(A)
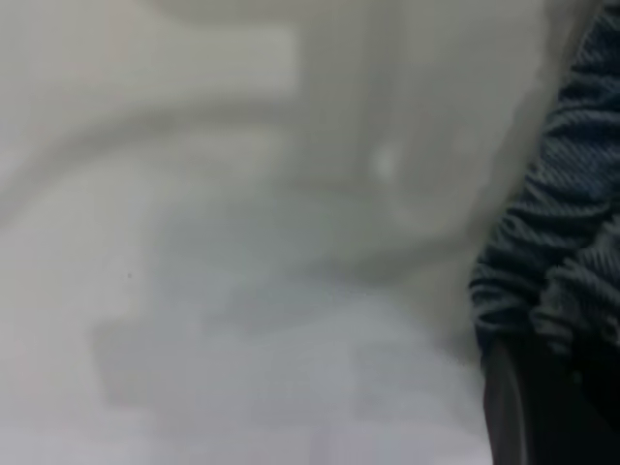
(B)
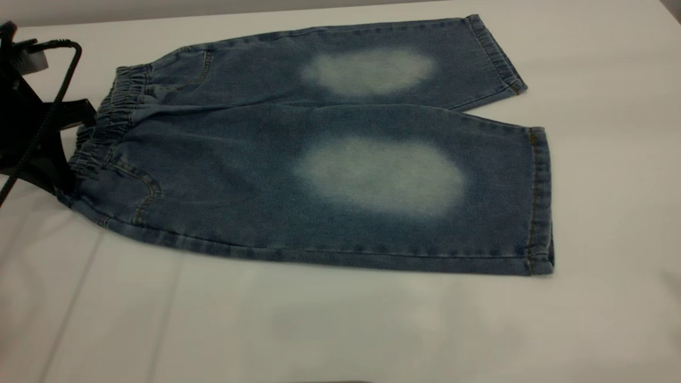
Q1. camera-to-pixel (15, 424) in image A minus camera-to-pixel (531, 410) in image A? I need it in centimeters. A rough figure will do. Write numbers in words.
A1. Five centimetres

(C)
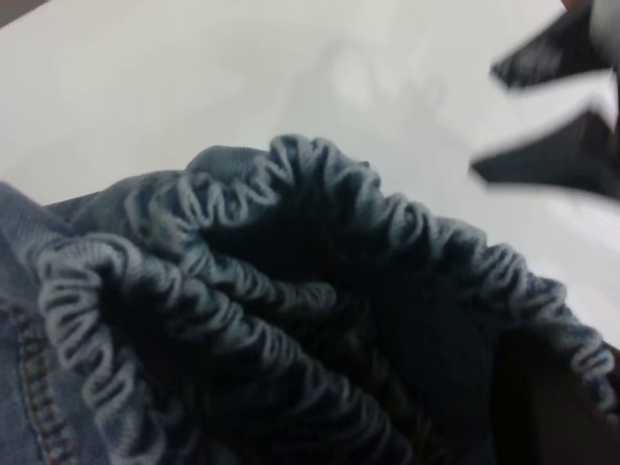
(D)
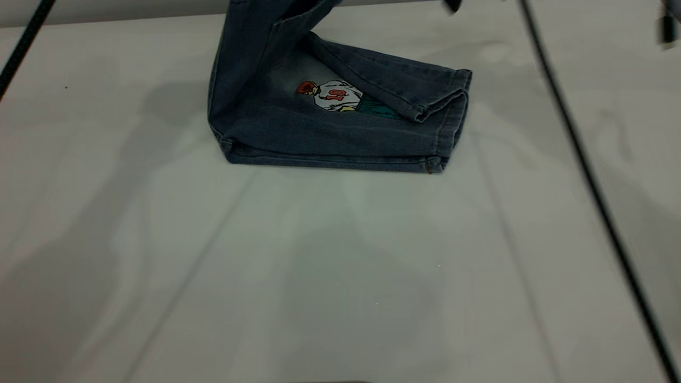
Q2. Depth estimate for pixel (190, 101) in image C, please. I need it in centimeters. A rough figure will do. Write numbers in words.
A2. Thirty-eight centimetres

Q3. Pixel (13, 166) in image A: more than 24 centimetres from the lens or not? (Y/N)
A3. N

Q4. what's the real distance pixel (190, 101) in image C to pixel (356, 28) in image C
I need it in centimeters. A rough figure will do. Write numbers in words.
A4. Sixteen centimetres

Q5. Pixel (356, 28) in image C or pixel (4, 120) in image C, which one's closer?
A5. Pixel (4, 120) in image C

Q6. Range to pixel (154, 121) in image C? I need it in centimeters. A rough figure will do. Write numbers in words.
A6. Thirty-seven centimetres

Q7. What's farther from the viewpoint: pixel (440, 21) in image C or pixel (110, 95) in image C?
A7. Pixel (440, 21) in image C

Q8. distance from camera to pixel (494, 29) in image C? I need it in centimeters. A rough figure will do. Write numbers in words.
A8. Fifty-three centimetres

